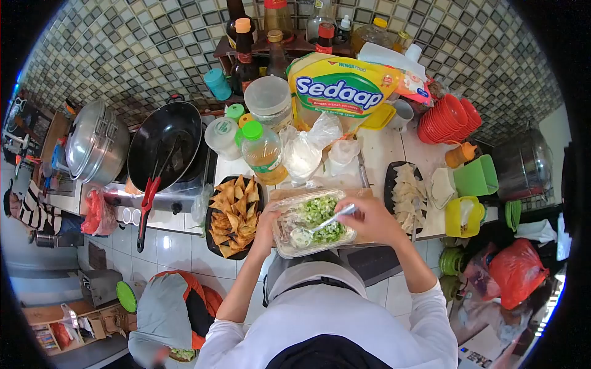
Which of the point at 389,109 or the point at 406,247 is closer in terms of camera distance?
the point at 406,247

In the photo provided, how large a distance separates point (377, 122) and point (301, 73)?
1.011ft

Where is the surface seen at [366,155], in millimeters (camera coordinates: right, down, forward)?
(232, -103, 517)

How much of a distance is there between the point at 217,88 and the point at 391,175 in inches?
20.78

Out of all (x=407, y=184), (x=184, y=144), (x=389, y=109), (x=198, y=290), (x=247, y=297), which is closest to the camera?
(x=247, y=297)

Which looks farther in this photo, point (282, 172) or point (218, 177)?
point (218, 177)

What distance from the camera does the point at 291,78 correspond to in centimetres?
31.1

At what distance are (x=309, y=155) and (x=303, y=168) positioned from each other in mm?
32

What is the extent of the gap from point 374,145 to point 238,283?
51.7 cm

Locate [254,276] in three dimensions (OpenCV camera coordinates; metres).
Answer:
(-0.068, 0.176, 0.354)

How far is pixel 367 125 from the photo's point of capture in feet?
1.698

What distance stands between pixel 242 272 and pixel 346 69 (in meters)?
0.423

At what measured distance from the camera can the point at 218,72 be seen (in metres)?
0.370

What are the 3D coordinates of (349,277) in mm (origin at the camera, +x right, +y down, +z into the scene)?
(161, 229, 438)

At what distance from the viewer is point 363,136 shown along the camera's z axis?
0.528m

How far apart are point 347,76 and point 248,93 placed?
18.6 cm

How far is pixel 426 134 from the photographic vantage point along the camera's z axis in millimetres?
452

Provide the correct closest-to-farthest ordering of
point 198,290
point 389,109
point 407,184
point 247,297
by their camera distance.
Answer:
point 247,297 < point 389,109 < point 407,184 < point 198,290

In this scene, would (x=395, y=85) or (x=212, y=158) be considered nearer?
(x=395, y=85)

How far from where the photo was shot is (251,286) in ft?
1.156

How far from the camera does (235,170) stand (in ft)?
1.715

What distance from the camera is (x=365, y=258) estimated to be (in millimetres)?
1286

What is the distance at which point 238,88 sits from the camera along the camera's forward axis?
0.435 m
